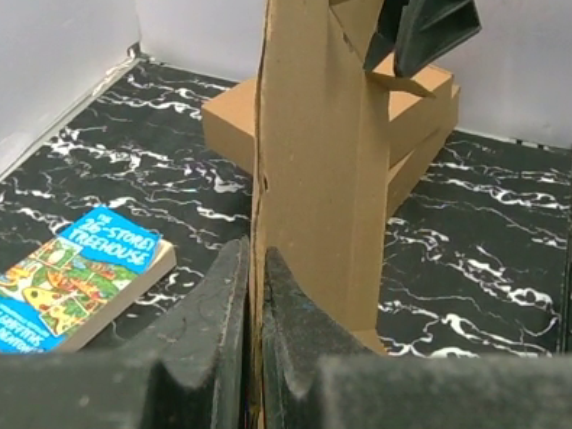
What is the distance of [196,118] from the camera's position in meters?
0.854

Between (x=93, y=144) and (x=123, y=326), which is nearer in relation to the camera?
(x=123, y=326)

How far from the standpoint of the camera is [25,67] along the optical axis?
0.785 m

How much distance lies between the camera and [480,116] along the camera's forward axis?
0.866 m

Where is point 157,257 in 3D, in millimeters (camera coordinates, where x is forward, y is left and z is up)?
(615, 140, -46)

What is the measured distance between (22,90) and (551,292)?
2.398 ft

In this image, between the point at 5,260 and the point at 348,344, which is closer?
the point at 348,344

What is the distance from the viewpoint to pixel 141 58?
0.992 meters

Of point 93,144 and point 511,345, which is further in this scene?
point 93,144

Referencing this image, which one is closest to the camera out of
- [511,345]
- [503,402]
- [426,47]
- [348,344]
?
[503,402]

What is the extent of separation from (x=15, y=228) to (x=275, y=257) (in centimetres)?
64.7

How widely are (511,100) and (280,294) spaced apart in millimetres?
816

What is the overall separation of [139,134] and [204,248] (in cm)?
25.6

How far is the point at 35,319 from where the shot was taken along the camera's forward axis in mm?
560

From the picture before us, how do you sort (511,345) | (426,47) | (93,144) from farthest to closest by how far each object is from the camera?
(93,144) → (511,345) → (426,47)

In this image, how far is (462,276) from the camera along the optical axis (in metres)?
0.639

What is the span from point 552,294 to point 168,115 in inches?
22.62

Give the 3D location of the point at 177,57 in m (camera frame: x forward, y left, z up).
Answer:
(1.022, 0.199, 0.288)

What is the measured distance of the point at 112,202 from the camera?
0.721 m

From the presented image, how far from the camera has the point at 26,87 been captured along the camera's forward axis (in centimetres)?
79.7

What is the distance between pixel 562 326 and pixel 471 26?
34.4cm

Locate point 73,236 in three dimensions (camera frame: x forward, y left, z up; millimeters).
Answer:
(646, 246, -26)

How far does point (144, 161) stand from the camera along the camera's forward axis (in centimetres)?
78.0
